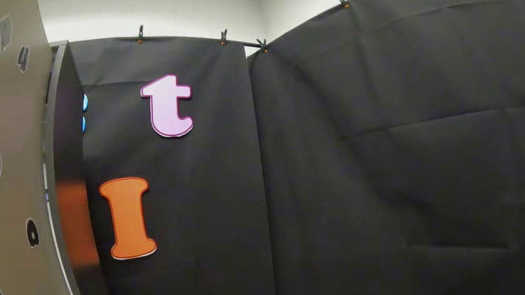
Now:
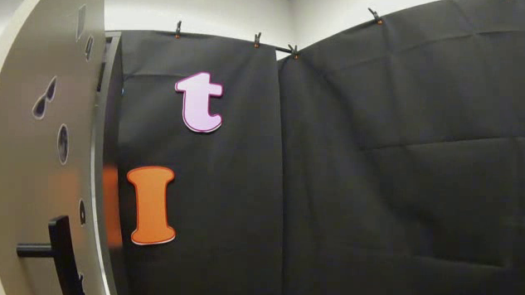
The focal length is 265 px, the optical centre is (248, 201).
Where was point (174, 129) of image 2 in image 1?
[144, 137]
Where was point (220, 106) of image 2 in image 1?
[189, 108]
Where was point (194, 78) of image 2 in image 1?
[160, 82]
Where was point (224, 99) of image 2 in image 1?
[193, 100]
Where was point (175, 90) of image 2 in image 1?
[141, 96]
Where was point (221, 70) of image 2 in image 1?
[187, 71]
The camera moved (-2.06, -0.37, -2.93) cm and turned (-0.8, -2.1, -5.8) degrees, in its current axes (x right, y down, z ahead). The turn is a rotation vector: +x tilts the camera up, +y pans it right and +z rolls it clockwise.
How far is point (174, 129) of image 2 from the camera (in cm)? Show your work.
Match in image 1: (144, 137)
Lens distortion: too large to triangulate
Estimated depth ≈ 55.4 cm
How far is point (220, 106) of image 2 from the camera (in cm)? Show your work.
Match in image 1: (189, 108)
Lens distortion: too large to triangulate
Estimated depth ≈ 59.5 cm
